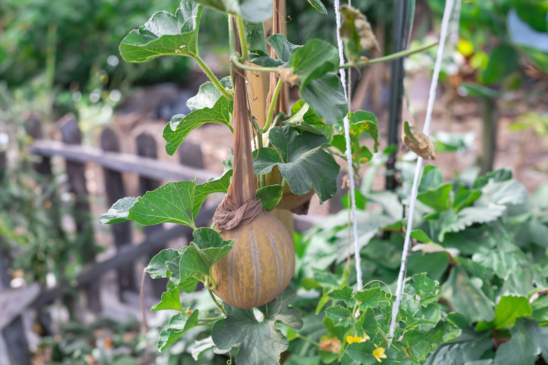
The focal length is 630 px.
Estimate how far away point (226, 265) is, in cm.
104.6
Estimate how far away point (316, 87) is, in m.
0.92
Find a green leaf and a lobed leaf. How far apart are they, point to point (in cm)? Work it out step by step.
Green leaf: pixel (156, 206), depth ≈ 106.3 cm
Lobed leaf: pixel (299, 162), depth ≈ 108.4 cm
Difference in the image plane ≈ 25.2 cm
Depth difference = 108.4 − 106.3 = 2.1 cm
Total distance = √(difference in the image plane² + depth difference²) = √(25.2² + 2.1²) = 25.3 cm
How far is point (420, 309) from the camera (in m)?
1.14
